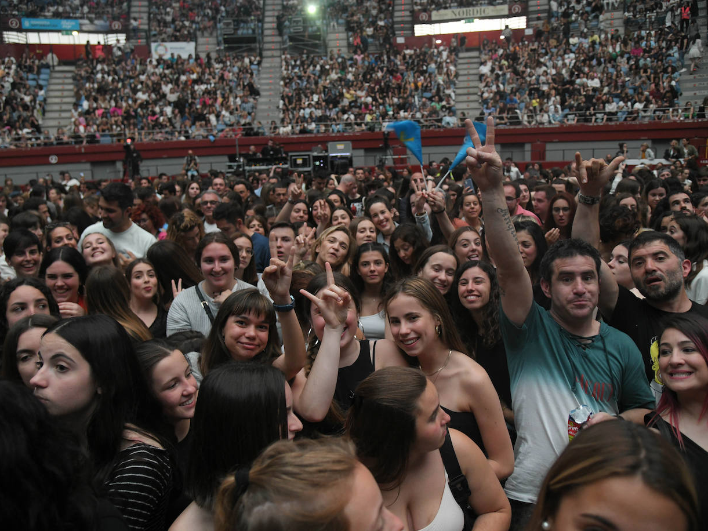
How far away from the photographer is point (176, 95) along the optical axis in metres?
27.2

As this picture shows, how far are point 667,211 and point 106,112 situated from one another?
86.5 ft

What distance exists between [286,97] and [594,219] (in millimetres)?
25285

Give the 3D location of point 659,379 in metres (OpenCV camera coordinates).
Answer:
(1.45, 0.54, 2.68)

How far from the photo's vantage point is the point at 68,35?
3311 centimetres

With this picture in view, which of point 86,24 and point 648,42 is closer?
point 648,42

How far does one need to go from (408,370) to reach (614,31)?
28572 millimetres

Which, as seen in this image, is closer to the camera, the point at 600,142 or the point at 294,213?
the point at 294,213

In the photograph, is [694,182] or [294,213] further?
[694,182]

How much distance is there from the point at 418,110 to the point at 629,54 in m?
9.20

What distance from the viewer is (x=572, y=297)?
2.60m

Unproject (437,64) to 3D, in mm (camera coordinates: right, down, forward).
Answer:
(4173, -10065, 28433)

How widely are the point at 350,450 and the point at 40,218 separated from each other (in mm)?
6755

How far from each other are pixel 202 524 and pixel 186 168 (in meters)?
17.1

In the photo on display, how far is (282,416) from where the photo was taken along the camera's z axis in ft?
6.62

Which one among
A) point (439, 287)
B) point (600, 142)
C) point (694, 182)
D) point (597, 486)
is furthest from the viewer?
point (600, 142)

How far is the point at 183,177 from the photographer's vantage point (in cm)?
1447

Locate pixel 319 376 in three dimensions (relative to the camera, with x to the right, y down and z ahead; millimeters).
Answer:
(-152, 495, 2541)

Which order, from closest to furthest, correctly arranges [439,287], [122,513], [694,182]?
[122,513] < [439,287] < [694,182]

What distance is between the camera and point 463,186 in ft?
28.2

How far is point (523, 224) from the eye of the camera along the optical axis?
445 centimetres

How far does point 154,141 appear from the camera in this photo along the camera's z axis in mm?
23431

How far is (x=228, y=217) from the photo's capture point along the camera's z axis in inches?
245
